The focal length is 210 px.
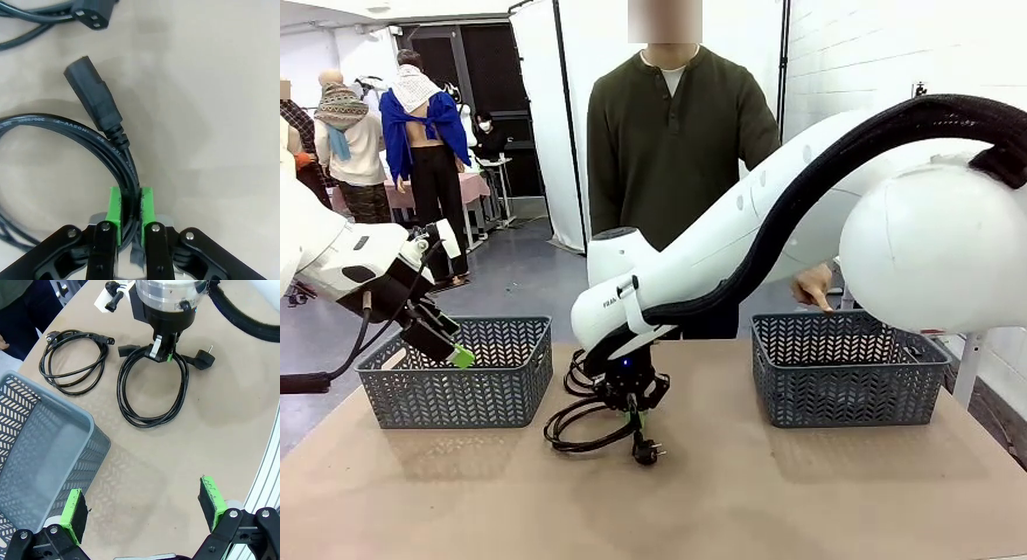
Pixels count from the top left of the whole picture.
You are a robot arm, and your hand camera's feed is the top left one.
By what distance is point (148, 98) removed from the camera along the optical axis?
14.8cm

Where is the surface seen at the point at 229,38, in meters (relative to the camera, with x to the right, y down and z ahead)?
(0.064, -0.076, 0.134)

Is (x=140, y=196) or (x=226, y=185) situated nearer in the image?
(x=140, y=196)

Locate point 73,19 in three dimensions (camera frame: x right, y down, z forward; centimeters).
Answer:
(-4.6, -8.0, 12.2)

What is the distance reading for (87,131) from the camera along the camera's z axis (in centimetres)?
12.8

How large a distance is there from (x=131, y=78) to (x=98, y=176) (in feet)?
0.26

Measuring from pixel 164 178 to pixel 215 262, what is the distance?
98 mm

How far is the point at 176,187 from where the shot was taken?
172 mm

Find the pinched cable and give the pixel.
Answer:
[97, 105]

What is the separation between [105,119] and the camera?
12.1 cm

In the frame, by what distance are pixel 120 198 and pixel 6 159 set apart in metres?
0.11

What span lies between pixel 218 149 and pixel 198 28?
95mm

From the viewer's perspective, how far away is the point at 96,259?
0.08 metres

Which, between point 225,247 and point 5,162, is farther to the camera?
point 225,247

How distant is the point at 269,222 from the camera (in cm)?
19.6

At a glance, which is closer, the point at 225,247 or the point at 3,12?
the point at 3,12

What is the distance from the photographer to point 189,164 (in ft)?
0.55

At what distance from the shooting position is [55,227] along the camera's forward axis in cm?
18.1
